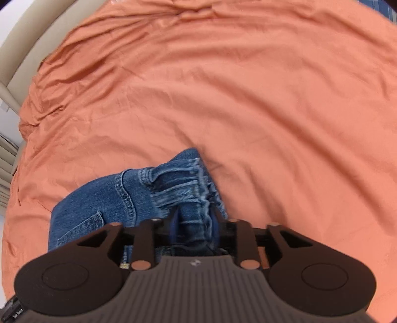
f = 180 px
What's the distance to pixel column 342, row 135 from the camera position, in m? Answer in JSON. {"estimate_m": 0.154}
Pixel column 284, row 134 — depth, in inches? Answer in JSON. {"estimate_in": 7.2}
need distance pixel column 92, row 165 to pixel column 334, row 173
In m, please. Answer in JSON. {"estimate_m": 0.349}
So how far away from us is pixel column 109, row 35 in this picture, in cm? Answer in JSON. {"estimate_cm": 46.1}
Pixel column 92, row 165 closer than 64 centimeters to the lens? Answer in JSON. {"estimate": true}
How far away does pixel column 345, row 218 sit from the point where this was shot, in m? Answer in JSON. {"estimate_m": 0.126}
